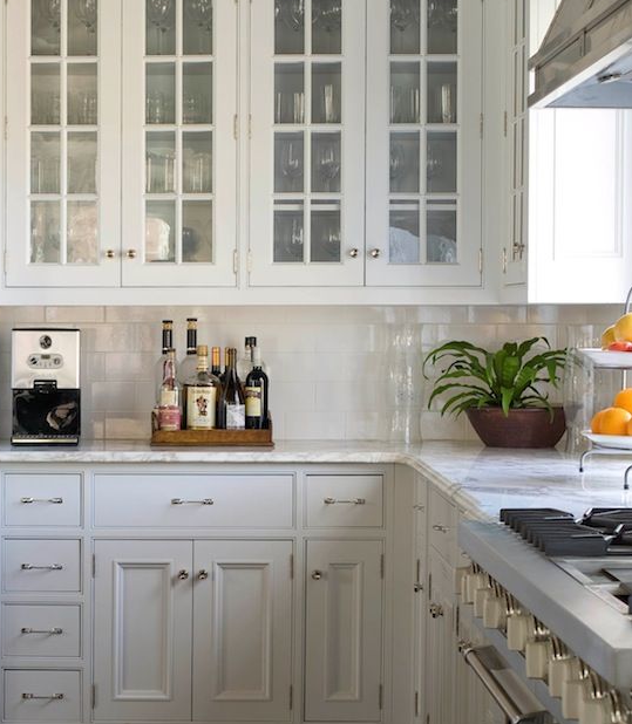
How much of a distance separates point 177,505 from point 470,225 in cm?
127

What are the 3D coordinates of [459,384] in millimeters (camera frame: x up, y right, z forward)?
(-73, 456, 3875)

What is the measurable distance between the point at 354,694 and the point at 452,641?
0.83m

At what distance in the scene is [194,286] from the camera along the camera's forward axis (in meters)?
3.85

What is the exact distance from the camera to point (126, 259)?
151 inches

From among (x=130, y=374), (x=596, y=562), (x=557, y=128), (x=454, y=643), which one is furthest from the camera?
(x=130, y=374)

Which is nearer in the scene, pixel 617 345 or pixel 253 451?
pixel 617 345

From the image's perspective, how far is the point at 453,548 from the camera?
296 centimetres

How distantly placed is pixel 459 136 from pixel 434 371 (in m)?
0.83

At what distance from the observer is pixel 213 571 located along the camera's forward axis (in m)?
3.69

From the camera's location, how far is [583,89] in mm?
2385

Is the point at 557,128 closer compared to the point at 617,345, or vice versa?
the point at 617,345

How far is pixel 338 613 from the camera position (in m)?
3.72

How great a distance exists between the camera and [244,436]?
12.7ft

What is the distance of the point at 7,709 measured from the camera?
3693 millimetres

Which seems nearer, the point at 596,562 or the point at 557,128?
the point at 596,562

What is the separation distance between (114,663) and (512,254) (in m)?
1.74

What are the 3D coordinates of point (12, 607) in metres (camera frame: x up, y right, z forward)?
(-0.75, -0.93, 3.70)

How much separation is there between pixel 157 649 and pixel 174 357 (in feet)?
3.07

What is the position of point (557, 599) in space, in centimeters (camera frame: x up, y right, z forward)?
(-31, 32, 159)

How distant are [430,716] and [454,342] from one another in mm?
1270

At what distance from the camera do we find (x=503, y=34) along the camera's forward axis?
12.5 ft

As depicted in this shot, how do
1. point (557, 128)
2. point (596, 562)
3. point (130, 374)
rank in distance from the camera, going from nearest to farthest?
1. point (596, 562)
2. point (557, 128)
3. point (130, 374)
